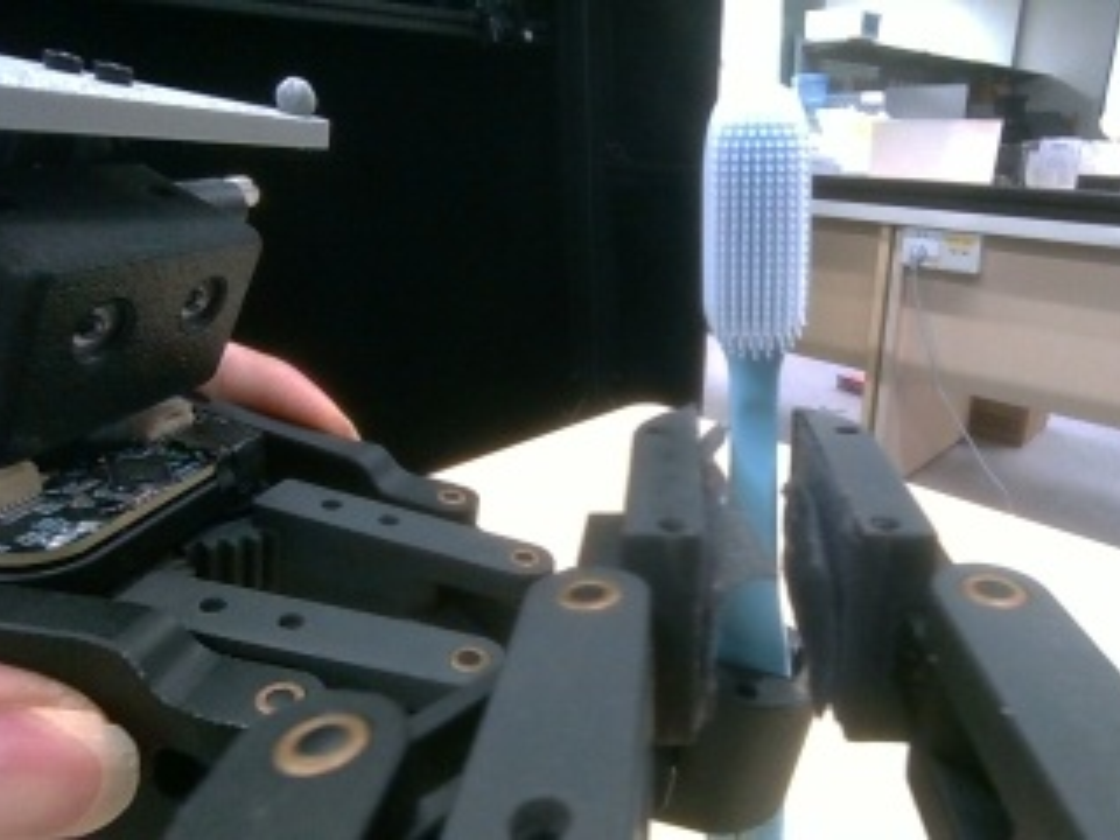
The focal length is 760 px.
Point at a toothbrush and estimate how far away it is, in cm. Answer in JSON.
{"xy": [754, 166], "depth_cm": 8.8}
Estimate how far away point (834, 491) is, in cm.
8.4
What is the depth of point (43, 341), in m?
0.089
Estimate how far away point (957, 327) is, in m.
1.602
